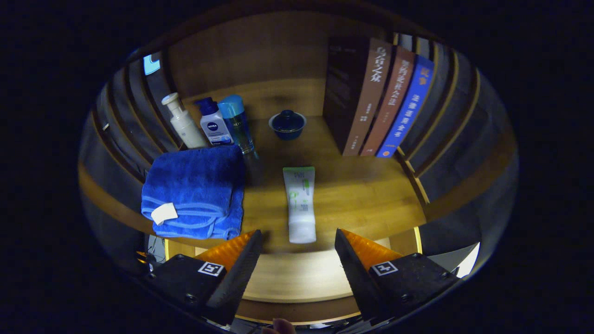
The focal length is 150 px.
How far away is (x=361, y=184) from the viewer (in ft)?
0.832

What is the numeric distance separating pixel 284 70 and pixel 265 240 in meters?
0.367

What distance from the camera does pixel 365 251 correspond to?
0.093 metres

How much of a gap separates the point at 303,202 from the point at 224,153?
150 millimetres

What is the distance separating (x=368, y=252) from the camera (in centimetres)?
9.1

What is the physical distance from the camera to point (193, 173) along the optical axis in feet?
0.599

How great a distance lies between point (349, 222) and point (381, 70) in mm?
256

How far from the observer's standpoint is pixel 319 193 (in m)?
0.243

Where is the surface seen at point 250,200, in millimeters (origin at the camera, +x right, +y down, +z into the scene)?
(-81, 50, 233)

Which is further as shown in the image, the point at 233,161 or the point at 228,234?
the point at 233,161

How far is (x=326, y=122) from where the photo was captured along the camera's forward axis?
356 mm

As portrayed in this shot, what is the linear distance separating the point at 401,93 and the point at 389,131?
0.296 ft

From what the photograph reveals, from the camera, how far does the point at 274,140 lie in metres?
0.323

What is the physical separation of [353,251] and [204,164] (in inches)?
8.87

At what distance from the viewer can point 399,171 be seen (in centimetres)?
27.1

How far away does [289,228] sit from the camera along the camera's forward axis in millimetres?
197

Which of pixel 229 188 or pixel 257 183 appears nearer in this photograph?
pixel 229 188

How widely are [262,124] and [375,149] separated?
0.277 meters

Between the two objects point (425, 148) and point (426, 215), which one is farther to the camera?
point (425, 148)

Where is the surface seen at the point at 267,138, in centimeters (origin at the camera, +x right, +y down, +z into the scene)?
(-7.7, -9.1, 32.9)

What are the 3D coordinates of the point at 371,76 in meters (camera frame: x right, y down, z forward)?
(0.094, -0.147, 0.146)

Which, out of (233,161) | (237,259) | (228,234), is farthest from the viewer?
(233,161)

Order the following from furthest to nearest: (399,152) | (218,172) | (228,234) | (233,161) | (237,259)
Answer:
(399,152) → (233,161) → (218,172) → (228,234) → (237,259)
